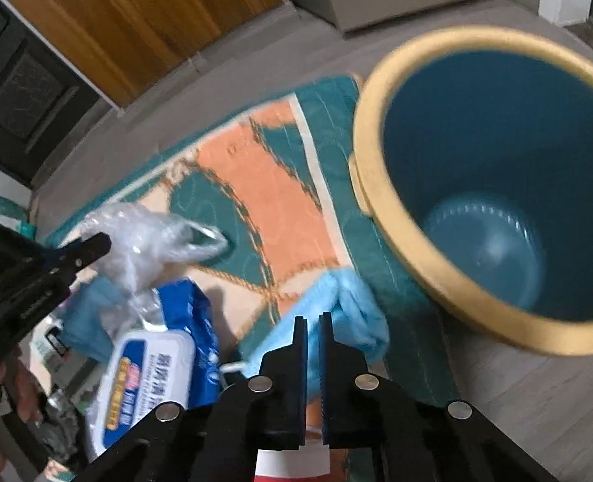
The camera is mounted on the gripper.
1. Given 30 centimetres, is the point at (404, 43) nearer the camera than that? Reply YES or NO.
NO
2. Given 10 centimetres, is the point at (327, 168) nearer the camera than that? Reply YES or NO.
NO
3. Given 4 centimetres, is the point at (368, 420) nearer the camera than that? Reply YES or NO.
NO
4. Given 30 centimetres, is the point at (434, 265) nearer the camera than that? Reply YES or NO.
YES
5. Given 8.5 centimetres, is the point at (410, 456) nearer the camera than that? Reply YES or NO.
YES
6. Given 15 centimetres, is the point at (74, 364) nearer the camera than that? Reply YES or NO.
NO
